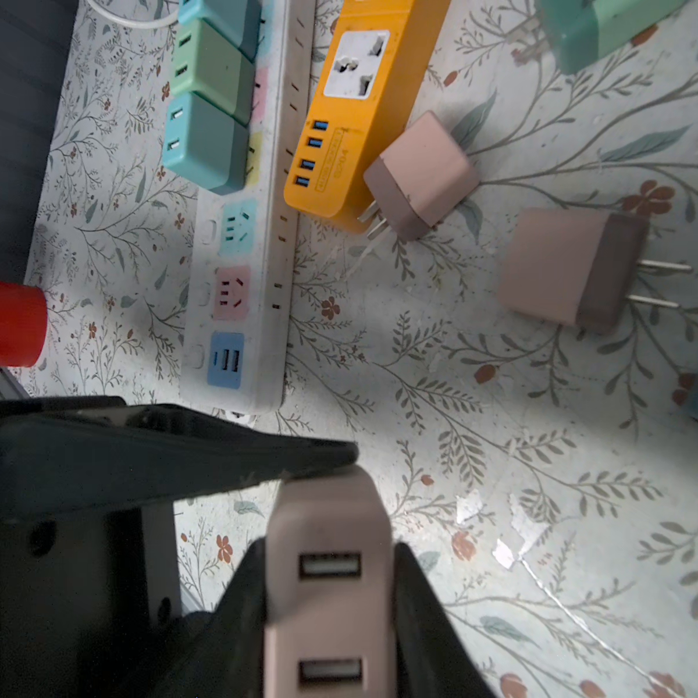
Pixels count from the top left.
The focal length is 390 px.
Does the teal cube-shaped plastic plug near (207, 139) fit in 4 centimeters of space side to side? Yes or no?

no

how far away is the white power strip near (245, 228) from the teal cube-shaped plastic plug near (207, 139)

5.3 centimeters

